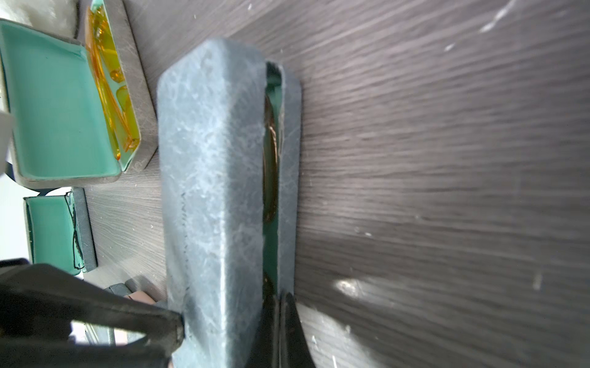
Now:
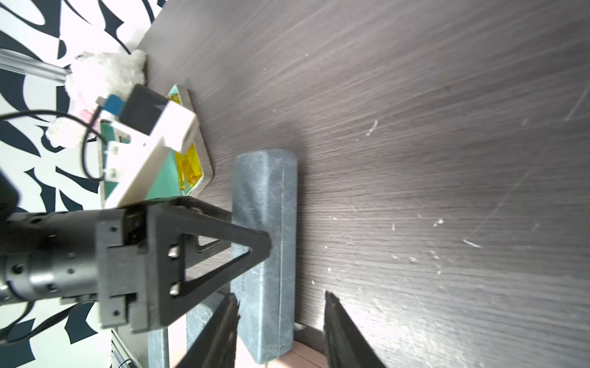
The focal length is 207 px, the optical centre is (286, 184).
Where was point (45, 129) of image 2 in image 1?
out of view
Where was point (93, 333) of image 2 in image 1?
hidden
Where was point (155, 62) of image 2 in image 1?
out of view
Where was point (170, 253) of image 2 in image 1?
moved
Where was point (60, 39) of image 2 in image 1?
out of view
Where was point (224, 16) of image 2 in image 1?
out of view
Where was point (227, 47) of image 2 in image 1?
out of view
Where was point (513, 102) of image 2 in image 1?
out of view
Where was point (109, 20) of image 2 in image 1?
out of view
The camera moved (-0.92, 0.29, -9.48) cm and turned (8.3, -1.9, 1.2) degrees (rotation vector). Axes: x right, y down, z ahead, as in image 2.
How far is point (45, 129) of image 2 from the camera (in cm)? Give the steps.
Match in image 1: out of view, so can't triangulate
Estimated depth ≈ 60.0 cm
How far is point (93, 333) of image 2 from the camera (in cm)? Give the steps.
Match in image 1: hidden, so can't triangulate
Estimated depth ≈ 63.0 cm
